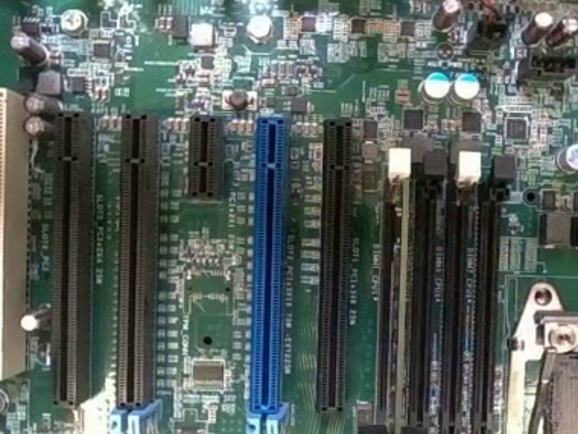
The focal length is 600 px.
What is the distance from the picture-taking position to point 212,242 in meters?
0.193

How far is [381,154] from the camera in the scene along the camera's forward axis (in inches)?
7.51

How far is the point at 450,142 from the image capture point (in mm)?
187

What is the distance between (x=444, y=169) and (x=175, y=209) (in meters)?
0.085

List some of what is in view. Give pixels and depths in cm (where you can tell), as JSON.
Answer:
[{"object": "white latch", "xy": [397, 163], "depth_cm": 17.3}, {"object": "ram", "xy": [390, 300]}]

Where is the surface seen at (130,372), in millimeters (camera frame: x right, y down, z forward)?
(-48, 47, 183)

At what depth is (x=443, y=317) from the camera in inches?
7.27

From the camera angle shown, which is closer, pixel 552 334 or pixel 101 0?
pixel 552 334

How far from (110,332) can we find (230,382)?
0.041m

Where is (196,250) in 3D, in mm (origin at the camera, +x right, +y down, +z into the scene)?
(-29, 11, 193)

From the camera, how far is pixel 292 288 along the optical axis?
7.51 inches

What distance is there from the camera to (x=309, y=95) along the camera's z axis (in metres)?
0.193

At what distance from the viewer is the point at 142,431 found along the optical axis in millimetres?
181

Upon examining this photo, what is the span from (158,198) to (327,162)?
55 millimetres

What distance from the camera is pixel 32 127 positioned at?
185 millimetres

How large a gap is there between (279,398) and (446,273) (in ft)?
0.214
